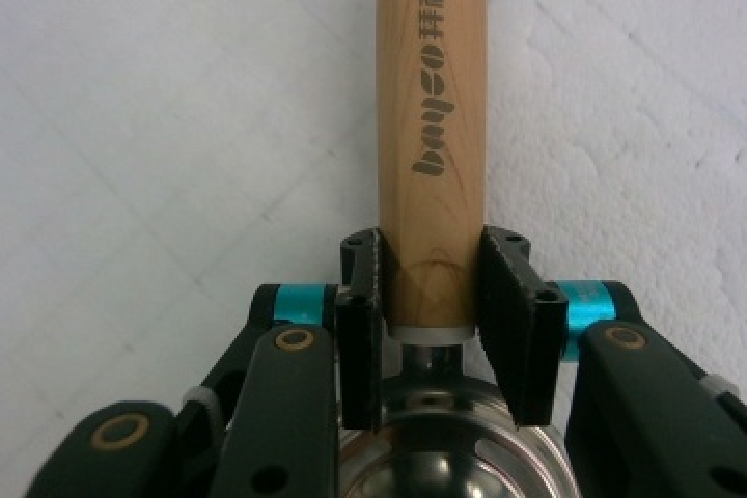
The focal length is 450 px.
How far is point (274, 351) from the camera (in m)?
0.06
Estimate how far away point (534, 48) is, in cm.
12.1
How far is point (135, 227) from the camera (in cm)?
11.8
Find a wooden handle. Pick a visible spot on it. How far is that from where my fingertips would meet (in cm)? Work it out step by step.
Where the fingertips would meet: at (419, 274), depth ≈ 11.2 cm
Wooden handle: at (430, 30), depth ≈ 8.2 cm
Ahead = object depth - fingertip depth = 8.2 - 11.2 = -3.0 cm
Right of the fingertips ≈ 0.0 cm
Down from the fingertips ≈ -4.6 cm
Distance = sqrt(ahead^2 + right^2 + down^2) = sqrt((-3.0)^2 + 0.0^2 + (-4.6)^2) = 5.5 cm
